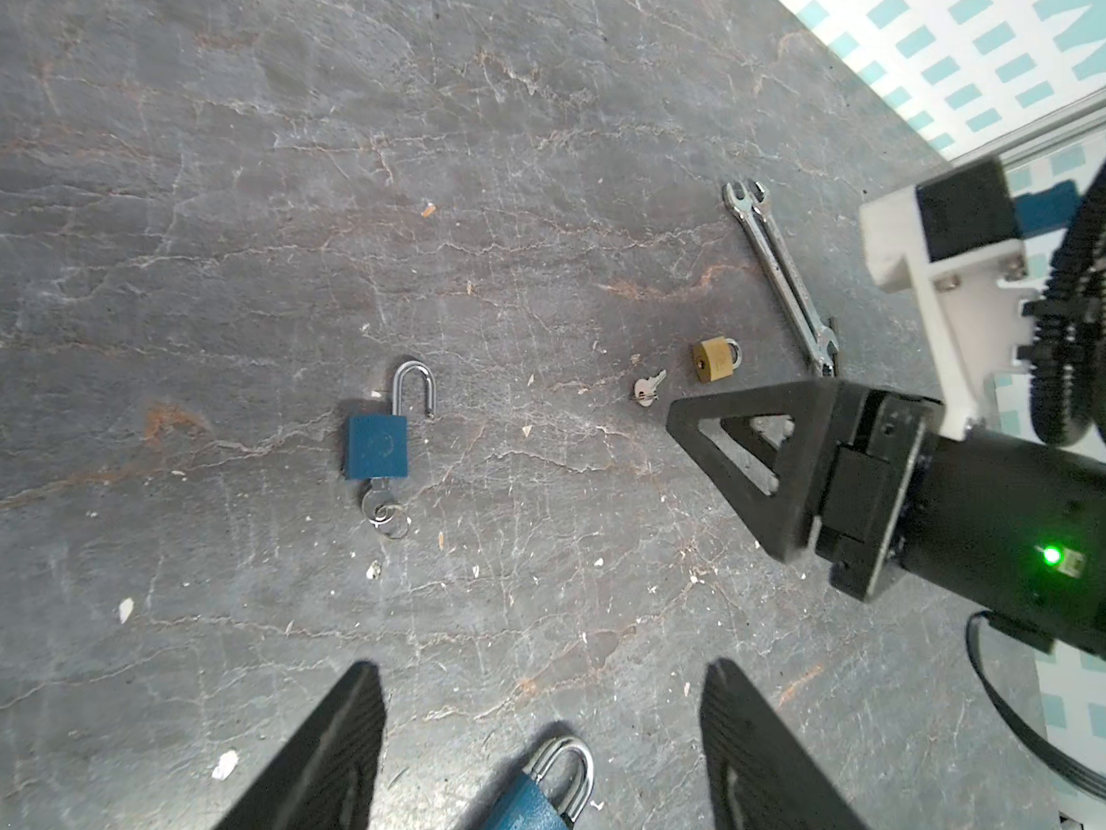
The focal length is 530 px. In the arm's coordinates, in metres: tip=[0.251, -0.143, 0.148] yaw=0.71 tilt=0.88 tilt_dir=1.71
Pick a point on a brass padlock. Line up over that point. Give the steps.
Brass padlock: pixel (716, 355)
Going straight down, the gripper lands at: (338, 606)
Offset right in the image: about 0.221 m
Offset up in the image: about 0.128 m
Image right, in the arm's axes = (cos(yaw), sin(yaw)) = (cos(0.71), sin(0.71)) = (0.758, 0.652)
Image up, in the arm's axes = (-sin(yaw), cos(yaw)) = (-0.652, 0.758)
Move = offset right * image right + offset up * image up = 0.221 * (0.758, 0.652) + 0.128 * (-0.652, 0.758) = (0.084, 0.241) m
Target = tip + move = (0.251, -0.143) + (0.084, 0.241) = (0.335, 0.098) m
Length of the move = sqrt(0.084^2 + 0.241^2) = 0.255 m
Lined up already (within 0.02 m)? 0.255 >= 0.02, so no
